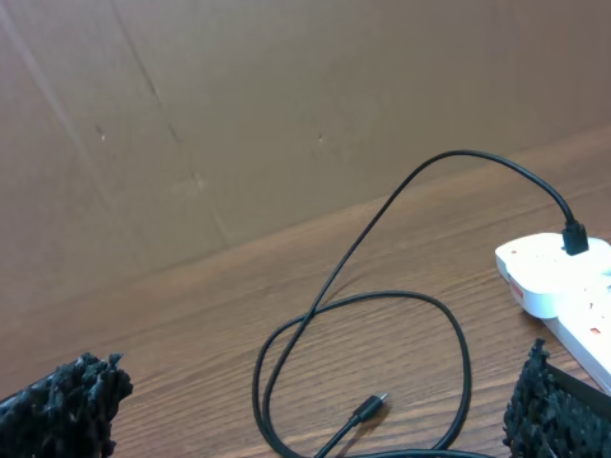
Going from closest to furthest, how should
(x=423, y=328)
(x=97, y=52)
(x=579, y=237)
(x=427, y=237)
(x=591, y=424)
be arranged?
(x=591, y=424)
(x=579, y=237)
(x=423, y=328)
(x=427, y=237)
(x=97, y=52)

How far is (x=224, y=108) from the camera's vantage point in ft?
1.902

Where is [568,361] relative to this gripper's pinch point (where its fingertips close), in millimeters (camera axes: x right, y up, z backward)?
(179, -58, -183)

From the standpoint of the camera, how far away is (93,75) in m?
0.563

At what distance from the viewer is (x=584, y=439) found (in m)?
0.070

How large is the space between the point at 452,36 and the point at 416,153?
0.161 metres

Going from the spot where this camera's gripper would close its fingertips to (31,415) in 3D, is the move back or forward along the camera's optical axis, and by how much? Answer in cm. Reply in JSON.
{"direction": "back", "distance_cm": 2.6}

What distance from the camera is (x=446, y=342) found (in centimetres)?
33.3

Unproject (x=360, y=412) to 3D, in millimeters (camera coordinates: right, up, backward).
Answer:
(39, -130, -290)

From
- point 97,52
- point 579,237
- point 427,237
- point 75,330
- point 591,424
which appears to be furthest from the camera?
point 75,330

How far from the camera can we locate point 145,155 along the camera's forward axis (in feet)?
1.994

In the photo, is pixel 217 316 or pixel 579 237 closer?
pixel 579 237

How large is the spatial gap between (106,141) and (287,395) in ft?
1.496

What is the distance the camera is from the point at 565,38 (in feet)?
1.755

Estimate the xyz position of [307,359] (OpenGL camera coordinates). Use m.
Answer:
(0.002, -0.118, -0.375)

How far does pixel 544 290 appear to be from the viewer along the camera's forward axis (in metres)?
0.280

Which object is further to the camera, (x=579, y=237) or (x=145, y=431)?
(x=145, y=431)

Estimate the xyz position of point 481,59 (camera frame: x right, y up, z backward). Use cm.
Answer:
(23.9, 23.0, -54.7)

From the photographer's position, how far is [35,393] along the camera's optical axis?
7.4cm

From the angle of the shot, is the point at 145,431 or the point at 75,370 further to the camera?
the point at 145,431

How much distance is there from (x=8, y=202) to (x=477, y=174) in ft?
2.298

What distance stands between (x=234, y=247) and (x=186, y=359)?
24.3 centimetres

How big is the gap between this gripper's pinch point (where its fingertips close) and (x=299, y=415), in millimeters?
253

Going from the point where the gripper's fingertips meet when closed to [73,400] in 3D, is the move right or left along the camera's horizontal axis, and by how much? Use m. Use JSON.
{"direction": "left", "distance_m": 0.047}

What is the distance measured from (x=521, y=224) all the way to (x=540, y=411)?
15.76 inches

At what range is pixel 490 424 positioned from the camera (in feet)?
0.856

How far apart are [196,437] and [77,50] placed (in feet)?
1.656
